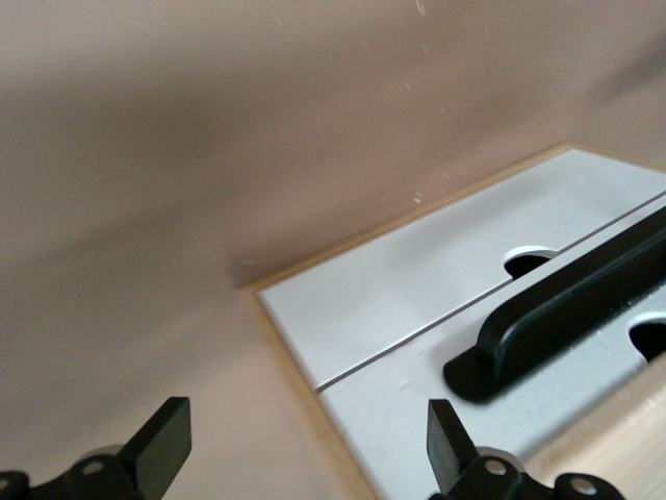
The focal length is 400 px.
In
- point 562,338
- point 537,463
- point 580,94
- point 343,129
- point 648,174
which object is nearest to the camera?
point 537,463

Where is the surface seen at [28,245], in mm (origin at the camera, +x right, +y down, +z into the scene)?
(-167, -5, 216)

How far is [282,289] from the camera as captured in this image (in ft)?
0.993

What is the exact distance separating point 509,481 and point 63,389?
0.281 metres

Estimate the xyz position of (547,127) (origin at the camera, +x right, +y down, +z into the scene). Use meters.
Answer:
(0.207, -0.124, 0.391)

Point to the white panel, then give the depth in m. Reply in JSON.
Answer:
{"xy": [405, 402], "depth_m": 0.219}

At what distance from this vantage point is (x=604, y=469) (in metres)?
0.199

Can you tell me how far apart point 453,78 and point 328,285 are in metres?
0.185

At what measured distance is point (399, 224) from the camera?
1.145ft

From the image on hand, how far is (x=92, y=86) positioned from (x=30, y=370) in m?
0.177

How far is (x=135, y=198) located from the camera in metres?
0.234

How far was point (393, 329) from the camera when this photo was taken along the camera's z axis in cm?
26.0

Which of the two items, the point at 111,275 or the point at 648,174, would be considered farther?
the point at 648,174

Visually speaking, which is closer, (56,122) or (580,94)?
(56,122)

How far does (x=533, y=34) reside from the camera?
1.066ft

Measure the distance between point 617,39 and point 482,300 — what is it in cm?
30.7

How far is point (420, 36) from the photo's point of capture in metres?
0.277

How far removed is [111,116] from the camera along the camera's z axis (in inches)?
8.23
